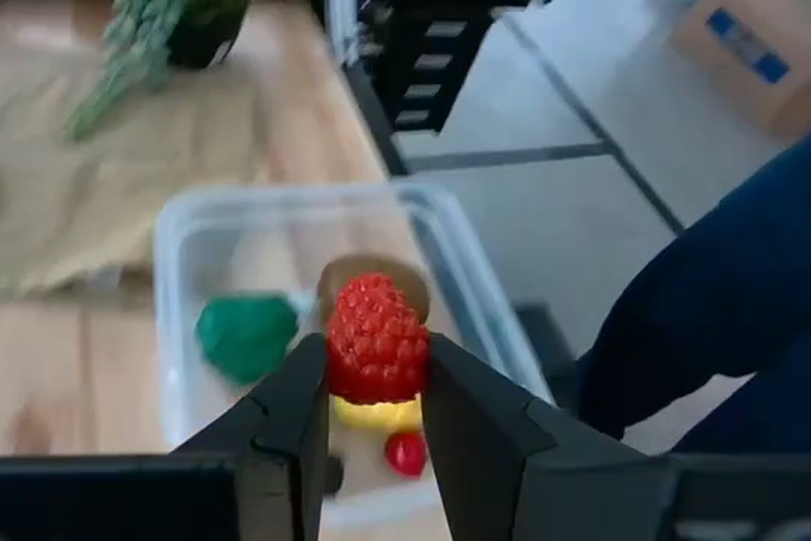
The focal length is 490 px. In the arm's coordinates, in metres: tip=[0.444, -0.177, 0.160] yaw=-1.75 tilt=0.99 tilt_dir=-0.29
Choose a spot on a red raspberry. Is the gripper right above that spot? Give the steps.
Red raspberry: pixel (377, 338)
Where the gripper would land: (382, 359)
Gap right in the picture: about -0.005 m
Gap up in the picture: about -0.003 m
Picture right, in the arm's axes = (cos(yaw), sin(yaw)) = (cos(-1.75), sin(-1.75)) = (-0.178, -0.984)
Picture up, in the arm's axes = (-sin(yaw), cos(yaw)) = (0.984, -0.178)
Move = gap right * picture right + gap up * picture up = -0.005 * (-0.178, -0.984) + (-0.003) * (0.984, -0.178) = (-0.002, 0.005) m
Target = tip + move = (0.444, -0.177) + (-0.002, 0.005) = (0.442, -0.172) m
Distance to move = sqrt((-0.002)^2 + 0.005^2) = 0.005 m
Lined up (within 0.02 m)? 0.005 < 0.02, so yes
